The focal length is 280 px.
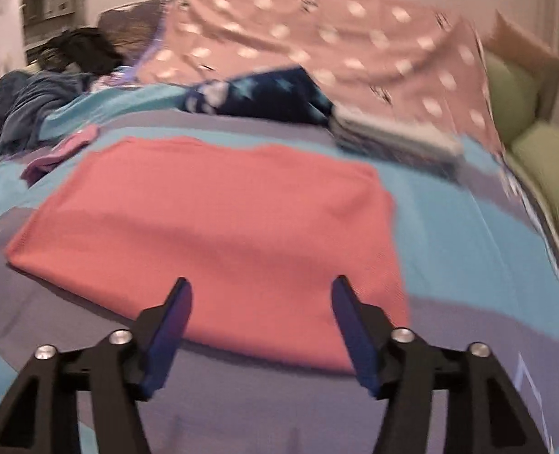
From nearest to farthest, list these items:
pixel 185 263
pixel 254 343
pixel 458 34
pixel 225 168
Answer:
pixel 254 343
pixel 185 263
pixel 225 168
pixel 458 34

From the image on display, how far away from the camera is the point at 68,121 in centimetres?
68.2

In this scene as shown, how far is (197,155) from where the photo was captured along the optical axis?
1.143 ft

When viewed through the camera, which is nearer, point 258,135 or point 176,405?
point 176,405

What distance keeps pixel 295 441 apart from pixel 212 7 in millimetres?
1412

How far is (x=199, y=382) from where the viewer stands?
15.3 cm

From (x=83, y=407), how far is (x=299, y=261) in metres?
0.20

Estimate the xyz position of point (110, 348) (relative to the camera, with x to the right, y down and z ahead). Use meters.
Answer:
(-0.047, 0.035, 0.063)

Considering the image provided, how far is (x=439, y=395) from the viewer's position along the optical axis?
0.494ft

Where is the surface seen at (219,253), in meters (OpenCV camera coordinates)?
(-0.051, 0.023, 0.235)

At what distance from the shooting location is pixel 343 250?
24.8 cm

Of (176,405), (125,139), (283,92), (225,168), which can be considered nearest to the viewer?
(176,405)

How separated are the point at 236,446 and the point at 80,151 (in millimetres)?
502

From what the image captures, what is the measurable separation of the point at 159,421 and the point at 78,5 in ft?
14.16

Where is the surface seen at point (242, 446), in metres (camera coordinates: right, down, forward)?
(-0.019, 0.128, 0.125)

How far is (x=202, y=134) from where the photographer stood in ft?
1.37

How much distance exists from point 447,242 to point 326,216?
0.15 metres

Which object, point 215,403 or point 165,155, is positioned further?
point 165,155

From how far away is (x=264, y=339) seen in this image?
180mm

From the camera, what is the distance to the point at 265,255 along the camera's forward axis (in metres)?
0.24

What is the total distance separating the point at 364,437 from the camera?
133 millimetres

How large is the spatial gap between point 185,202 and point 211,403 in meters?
0.20

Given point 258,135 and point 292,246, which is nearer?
point 292,246
